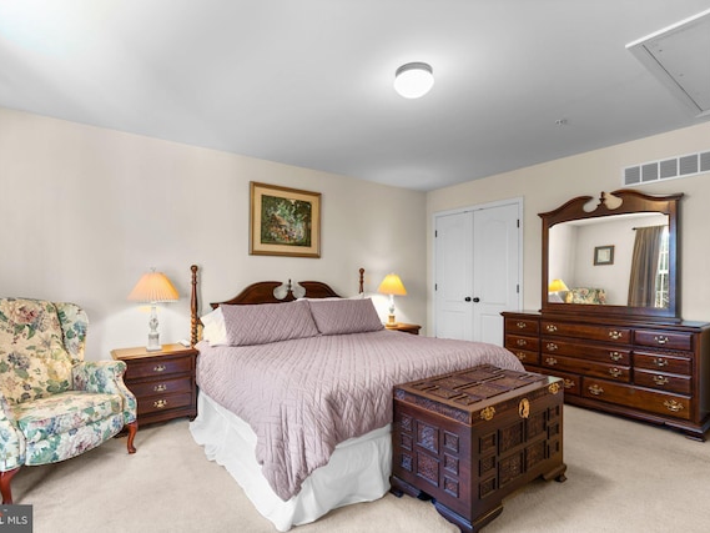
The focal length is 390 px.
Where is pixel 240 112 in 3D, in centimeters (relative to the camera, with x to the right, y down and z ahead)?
(-89, -119, 297)

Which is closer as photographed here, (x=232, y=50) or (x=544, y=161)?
(x=232, y=50)

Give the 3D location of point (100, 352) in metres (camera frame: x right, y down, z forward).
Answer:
(-2.14, 0.72, 3.19)

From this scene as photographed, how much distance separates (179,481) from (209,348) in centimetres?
108

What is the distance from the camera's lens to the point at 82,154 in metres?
3.13

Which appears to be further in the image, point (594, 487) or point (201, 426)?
point (201, 426)

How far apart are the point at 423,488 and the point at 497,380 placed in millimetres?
762

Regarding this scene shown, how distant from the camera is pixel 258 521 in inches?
75.4

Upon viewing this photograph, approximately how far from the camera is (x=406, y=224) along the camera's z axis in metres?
5.46

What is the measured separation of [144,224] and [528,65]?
126 inches

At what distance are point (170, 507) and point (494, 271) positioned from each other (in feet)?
13.4

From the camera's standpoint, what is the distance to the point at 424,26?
6.48 ft

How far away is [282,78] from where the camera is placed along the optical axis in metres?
2.47

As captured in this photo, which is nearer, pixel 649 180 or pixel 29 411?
pixel 29 411

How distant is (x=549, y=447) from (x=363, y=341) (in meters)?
1.52

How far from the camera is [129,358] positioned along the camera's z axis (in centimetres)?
292

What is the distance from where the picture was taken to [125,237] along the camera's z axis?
3305mm

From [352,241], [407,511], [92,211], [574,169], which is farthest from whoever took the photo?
[352,241]

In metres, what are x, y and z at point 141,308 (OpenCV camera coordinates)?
(-1.89, 0.37, 3.38)

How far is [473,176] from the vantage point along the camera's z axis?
4898 millimetres

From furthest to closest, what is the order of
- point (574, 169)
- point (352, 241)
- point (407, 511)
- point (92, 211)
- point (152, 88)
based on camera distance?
1. point (352, 241)
2. point (574, 169)
3. point (92, 211)
4. point (152, 88)
5. point (407, 511)

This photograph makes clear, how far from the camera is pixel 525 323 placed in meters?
4.04

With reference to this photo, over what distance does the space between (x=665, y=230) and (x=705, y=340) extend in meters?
0.97
